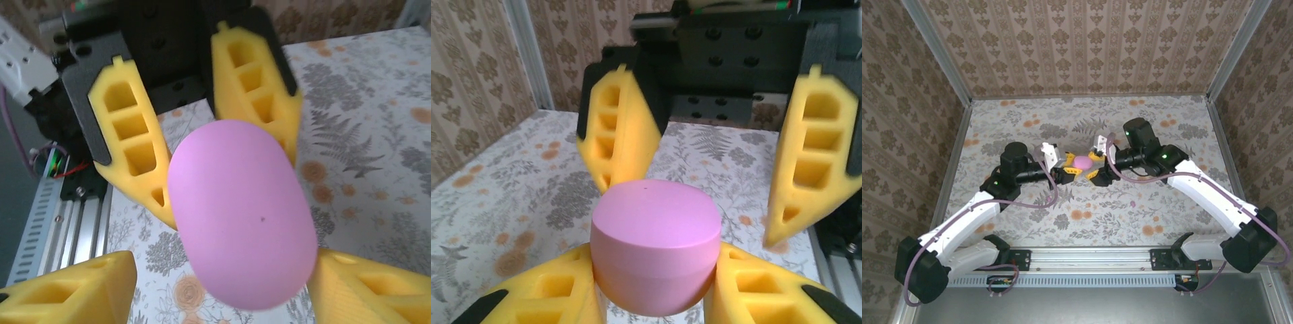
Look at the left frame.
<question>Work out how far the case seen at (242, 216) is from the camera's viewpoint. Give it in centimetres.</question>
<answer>7.3 cm</answer>
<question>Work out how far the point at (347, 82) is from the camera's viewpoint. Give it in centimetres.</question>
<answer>52.8 cm</answer>
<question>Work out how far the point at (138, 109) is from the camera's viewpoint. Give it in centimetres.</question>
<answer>9.3 cm</answer>
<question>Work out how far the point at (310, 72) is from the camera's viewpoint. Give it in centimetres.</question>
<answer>55.5 cm</answer>
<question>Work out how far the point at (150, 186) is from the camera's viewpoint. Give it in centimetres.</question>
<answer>9.1 cm</answer>
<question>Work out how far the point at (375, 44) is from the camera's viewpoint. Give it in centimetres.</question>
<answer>59.5 cm</answer>
